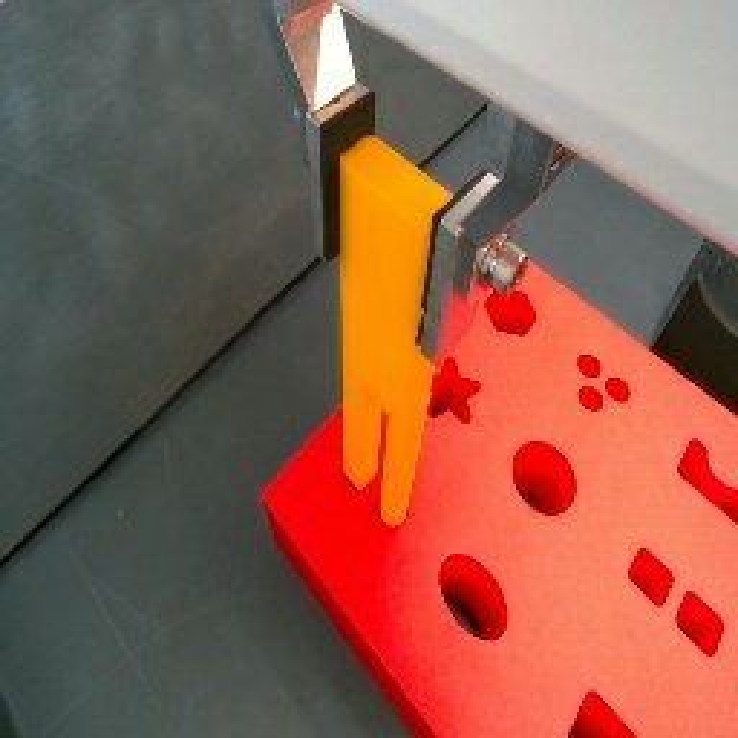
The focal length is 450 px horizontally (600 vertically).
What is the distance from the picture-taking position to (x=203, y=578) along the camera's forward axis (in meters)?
0.274

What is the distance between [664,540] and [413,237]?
0.677 ft

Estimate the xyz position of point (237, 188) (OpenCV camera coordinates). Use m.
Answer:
(-0.096, -0.108, 0.353)

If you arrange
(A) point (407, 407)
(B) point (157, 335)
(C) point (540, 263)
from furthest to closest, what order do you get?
(C) point (540, 263) > (B) point (157, 335) > (A) point (407, 407)

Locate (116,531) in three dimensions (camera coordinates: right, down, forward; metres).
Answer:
(-0.156, 0.077, 0.287)

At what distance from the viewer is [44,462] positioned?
28.2 cm

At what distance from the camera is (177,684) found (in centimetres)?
24.8

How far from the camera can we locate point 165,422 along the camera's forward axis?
32.5cm

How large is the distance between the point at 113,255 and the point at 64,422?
0.291 ft

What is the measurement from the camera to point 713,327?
29.9cm

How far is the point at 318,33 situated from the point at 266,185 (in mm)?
252

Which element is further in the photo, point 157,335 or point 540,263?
point 540,263

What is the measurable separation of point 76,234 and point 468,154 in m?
0.367

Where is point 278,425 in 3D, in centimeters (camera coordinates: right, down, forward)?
(-5.9, 2.8, 32.4)

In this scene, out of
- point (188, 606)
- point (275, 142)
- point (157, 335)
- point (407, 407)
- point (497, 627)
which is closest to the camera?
point (407, 407)

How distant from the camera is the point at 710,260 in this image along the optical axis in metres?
0.368

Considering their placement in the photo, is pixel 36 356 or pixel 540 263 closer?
pixel 36 356

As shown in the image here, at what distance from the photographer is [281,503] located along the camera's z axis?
0.808 ft

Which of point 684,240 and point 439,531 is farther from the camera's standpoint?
point 684,240

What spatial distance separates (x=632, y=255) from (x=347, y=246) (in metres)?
0.364

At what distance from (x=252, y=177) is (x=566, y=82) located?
32.8 centimetres

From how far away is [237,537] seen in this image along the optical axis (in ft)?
0.939

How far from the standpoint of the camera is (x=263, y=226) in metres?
0.366
